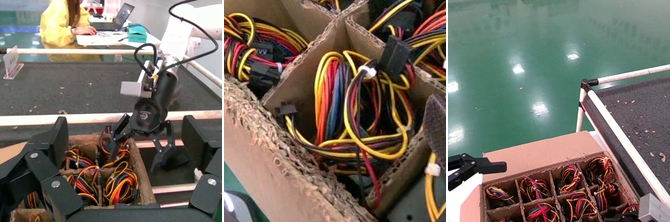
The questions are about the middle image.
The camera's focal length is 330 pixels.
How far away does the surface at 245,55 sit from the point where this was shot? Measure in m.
About 0.209 metres

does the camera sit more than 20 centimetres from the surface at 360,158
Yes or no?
No

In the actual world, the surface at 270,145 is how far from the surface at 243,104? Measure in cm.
About 3.4 centimetres

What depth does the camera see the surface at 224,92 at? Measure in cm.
About 19.9 centimetres

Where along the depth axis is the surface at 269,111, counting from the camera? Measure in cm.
About 21.8 centimetres

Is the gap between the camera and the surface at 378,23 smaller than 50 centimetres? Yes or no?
Yes

